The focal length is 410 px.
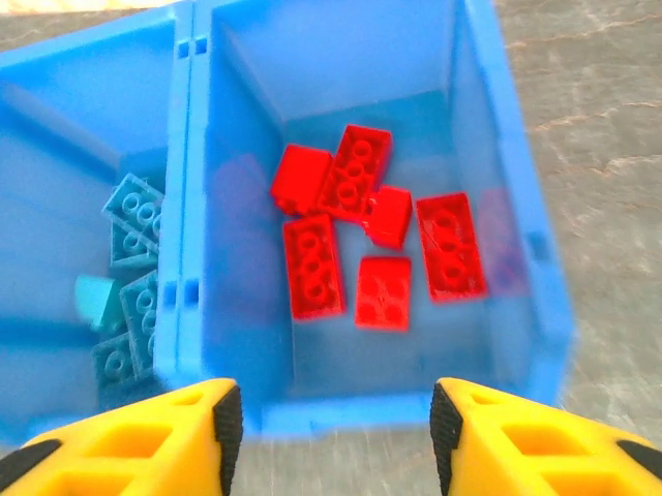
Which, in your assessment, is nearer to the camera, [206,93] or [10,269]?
[206,93]

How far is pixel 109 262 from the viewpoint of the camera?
12.57 inches

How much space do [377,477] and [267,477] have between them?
6.9cm

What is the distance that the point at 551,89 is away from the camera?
11.08 inches

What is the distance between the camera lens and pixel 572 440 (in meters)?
0.065

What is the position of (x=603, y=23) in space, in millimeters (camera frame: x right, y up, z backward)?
(192, 159, -287)

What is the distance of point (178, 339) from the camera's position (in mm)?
169

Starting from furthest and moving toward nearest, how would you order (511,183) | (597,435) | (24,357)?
1. (24,357)
2. (511,183)
3. (597,435)

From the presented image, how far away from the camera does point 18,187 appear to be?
258 mm

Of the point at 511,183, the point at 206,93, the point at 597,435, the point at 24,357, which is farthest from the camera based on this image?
the point at 24,357

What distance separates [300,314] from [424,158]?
138 mm

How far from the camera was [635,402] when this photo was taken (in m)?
0.219

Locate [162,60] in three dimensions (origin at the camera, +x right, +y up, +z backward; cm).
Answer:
(-10.9, 11.7, -25.4)

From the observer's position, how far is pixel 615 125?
0.264m

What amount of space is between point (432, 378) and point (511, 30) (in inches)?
10.26

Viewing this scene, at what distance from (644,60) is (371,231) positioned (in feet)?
0.730

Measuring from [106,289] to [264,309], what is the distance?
12.6 cm

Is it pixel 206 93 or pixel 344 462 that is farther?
pixel 344 462

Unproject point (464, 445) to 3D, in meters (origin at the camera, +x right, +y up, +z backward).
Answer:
(0.023, -0.036, -0.073)

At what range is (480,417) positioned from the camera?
0.232 ft

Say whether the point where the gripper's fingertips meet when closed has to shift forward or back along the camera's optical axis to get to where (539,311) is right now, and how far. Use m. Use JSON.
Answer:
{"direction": "forward", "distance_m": 0.049}

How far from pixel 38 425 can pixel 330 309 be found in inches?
7.38

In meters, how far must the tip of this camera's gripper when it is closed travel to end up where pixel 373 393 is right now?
0.168

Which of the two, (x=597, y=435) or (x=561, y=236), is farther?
(x=561, y=236)

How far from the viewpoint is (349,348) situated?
0.854 ft

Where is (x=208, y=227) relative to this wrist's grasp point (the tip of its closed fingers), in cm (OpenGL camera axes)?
(-5.8, 4.3, -9.1)

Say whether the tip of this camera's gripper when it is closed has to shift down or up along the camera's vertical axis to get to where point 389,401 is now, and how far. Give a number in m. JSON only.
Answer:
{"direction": "down", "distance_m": 0.041}
